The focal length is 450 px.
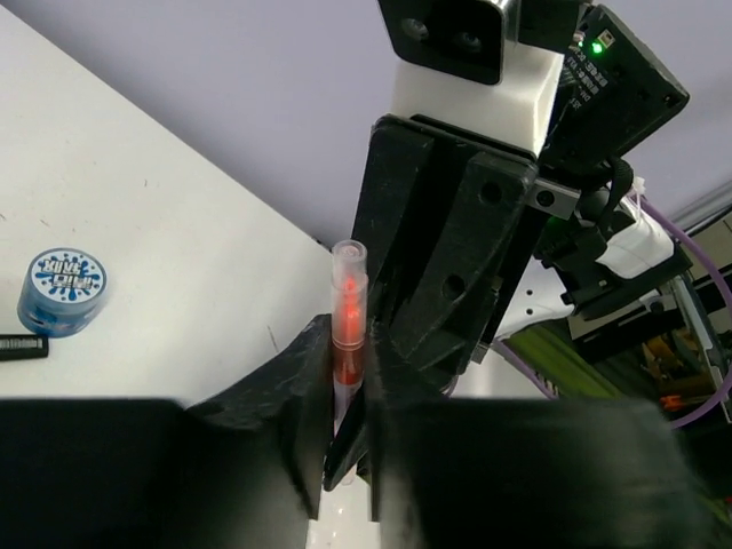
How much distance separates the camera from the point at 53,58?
0.638 m

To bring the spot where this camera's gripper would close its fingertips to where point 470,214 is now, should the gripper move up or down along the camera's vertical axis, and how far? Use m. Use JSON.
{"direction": "up", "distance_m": 0.038}

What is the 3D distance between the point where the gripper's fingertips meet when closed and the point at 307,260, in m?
0.611

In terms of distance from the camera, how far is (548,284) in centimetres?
50.2

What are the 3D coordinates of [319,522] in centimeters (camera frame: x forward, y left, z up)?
(51.6, 5.4, -28.1)

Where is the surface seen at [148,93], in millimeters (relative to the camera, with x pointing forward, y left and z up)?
(717, 351, 299)

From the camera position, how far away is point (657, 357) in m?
3.376

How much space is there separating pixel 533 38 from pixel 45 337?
488mm

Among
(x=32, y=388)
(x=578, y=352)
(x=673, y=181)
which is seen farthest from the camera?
(x=578, y=352)

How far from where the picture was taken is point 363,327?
132 mm

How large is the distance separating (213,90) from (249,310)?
353mm

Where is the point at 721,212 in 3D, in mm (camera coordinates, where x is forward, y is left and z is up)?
(637, -510, 96)

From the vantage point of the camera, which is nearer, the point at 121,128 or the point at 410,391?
the point at 410,391

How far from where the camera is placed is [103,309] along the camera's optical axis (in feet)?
1.621

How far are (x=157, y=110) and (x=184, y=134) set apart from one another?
0.055m

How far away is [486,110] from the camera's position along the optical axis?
156 millimetres

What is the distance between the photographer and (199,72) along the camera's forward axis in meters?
0.681

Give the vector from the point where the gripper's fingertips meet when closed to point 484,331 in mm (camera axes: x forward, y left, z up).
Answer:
(43, -57, -6)

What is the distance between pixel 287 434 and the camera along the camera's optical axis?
0.230 ft

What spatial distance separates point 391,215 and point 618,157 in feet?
0.494

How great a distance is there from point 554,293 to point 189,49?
61.4cm

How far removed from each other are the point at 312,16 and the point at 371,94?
12.8 centimetres

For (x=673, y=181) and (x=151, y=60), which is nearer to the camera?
(x=673, y=181)

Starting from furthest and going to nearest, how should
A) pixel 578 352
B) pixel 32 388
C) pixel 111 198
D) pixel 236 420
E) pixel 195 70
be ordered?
pixel 578 352
pixel 195 70
pixel 111 198
pixel 32 388
pixel 236 420

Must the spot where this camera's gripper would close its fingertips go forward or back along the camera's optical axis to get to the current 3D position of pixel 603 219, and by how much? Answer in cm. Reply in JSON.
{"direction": "forward", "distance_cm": 11.2}

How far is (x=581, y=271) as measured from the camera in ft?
1.599

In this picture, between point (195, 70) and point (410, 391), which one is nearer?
point (410, 391)
